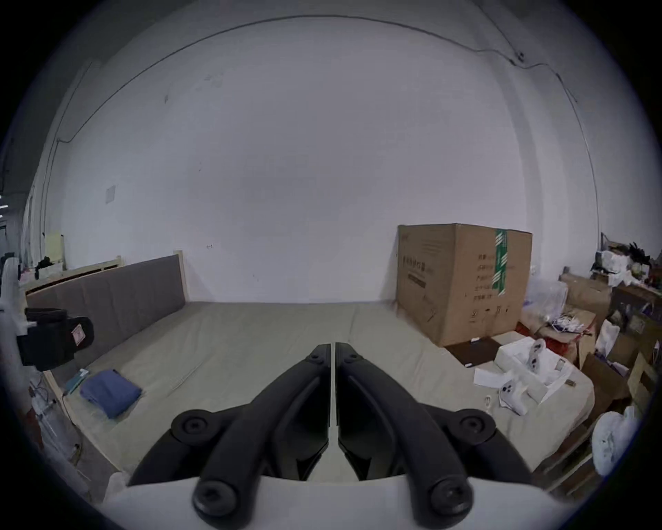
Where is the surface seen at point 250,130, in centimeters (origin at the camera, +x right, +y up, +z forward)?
(-54.2, 91.1, 104.5)

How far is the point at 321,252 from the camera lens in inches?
47.54

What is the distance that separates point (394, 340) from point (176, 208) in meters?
1.62

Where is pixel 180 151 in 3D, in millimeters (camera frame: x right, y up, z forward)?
(-1142, 861, 1030)

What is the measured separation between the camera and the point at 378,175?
3.719 ft

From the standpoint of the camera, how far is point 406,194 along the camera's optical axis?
1155 millimetres

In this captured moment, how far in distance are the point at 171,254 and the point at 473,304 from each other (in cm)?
187.3

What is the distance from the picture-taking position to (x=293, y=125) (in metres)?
1.06

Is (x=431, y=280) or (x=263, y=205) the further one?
(x=263, y=205)

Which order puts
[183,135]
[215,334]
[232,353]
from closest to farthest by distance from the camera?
[232,353] → [215,334] → [183,135]

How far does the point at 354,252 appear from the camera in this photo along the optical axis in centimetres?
121.5

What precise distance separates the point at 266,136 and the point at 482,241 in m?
1.34

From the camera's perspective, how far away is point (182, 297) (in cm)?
111.9

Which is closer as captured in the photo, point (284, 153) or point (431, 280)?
point (431, 280)

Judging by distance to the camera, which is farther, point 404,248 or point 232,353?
point 404,248

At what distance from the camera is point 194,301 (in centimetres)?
121.5

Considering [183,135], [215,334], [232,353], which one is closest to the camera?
[232,353]

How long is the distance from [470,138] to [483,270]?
1221 mm

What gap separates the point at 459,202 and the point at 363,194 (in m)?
0.72

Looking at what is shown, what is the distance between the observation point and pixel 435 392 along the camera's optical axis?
444mm

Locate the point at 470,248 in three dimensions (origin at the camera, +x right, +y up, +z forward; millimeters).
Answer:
(521, 64, 610)

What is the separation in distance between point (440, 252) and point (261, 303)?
108.8 centimetres

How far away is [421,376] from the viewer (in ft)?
1.73
